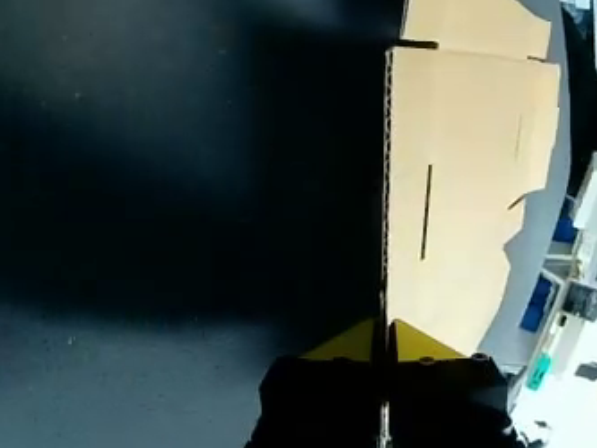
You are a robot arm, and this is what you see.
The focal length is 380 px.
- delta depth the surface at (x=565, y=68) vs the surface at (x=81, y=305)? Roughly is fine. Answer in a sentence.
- The surface at (x=565, y=68) is farther by 29 centimetres.
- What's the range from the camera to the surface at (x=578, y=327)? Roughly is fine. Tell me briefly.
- 346 centimetres or so.
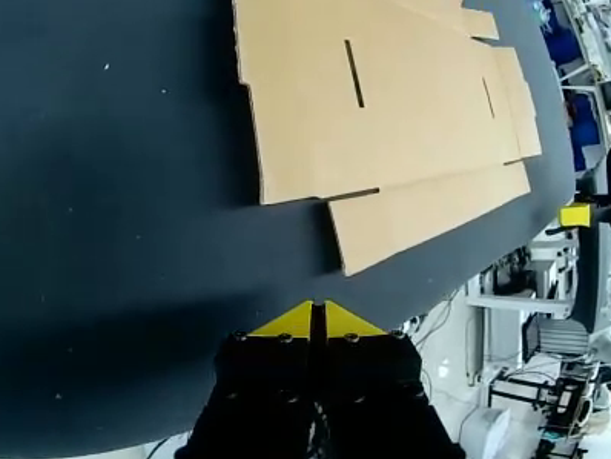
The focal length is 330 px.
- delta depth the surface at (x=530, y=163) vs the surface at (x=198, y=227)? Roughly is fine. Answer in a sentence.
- The surface at (x=530, y=163) is farther by 21 centimetres.
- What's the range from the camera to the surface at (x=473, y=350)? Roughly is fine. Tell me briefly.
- 166 centimetres or so.
